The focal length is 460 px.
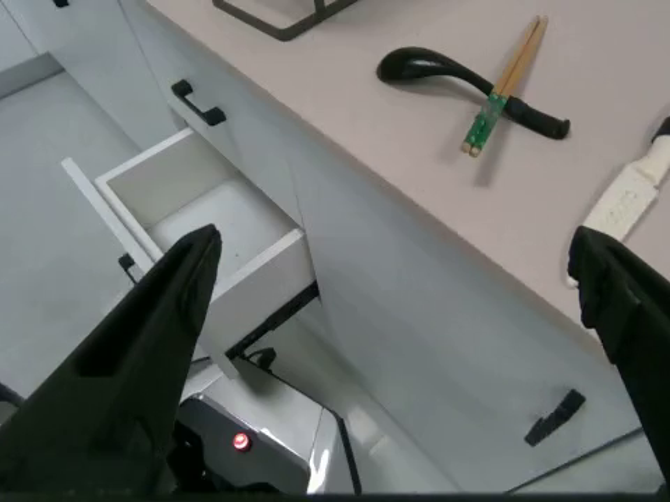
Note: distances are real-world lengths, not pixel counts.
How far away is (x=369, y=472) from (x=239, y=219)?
0.553m

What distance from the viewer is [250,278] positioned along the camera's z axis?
621 millimetres

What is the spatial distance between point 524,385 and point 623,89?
26.2 centimetres

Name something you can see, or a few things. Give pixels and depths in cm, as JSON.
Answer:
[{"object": "spoon", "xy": [430, 69], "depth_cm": 34.8}]

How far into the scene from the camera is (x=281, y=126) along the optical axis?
434 millimetres

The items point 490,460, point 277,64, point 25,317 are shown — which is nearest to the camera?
point 277,64

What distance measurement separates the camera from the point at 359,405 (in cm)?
94.8

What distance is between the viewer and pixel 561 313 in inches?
10.04

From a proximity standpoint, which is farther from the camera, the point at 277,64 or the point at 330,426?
the point at 330,426

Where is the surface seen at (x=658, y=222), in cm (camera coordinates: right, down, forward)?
(20.9, -1.9, 27.8)

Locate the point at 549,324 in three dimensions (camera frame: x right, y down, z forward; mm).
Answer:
(142, 49, 290)

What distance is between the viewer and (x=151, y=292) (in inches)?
3.85

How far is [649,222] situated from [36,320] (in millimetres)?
1370

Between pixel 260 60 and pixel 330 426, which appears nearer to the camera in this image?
pixel 260 60

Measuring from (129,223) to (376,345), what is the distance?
41.1cm

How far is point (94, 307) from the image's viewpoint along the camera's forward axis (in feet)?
3.929

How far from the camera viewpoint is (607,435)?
0.341m

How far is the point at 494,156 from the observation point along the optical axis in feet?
1.047
